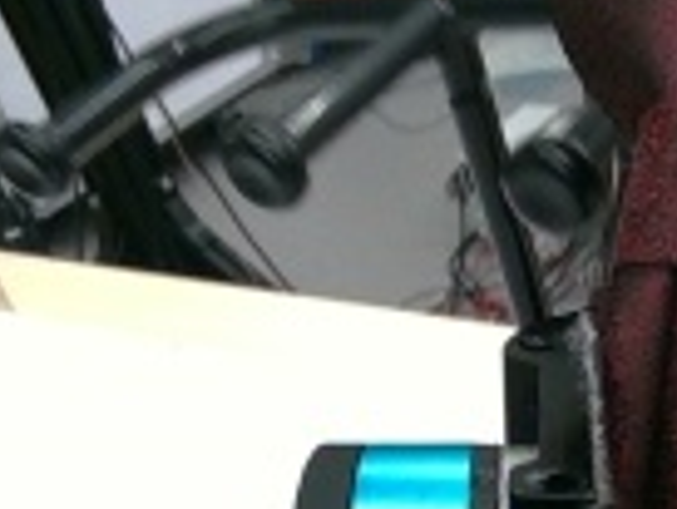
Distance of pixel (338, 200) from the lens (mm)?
I'd say 2042 mm.
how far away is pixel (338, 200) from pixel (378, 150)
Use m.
Close to 0.189 m.
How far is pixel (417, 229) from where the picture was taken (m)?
Somewhere near 1.855 m.
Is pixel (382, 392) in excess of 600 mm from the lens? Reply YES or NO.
NO.
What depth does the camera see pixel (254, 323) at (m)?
About 0.508 m.
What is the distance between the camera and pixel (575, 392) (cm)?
9.1 cm from the camera.
